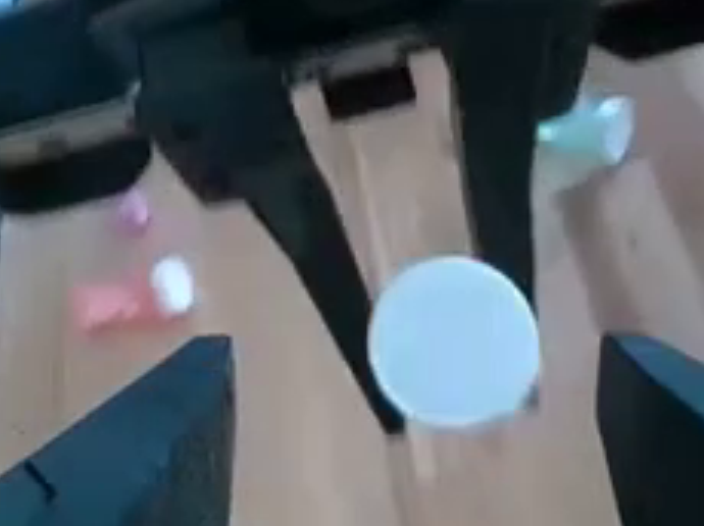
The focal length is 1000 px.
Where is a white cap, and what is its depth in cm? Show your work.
Position in the image: (451, 344)
Edge pixels: (368, 342), (537, 342)
Size in the image = 537 - 368 = 169 px
Actual size ~ 2.5 cm
Depth = focal length * actual size / size in the image = 1000 * 2.5 / 169 = 14.8 cm
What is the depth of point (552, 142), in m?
0.458
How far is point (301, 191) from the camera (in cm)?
19.5
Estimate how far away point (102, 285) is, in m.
0.523
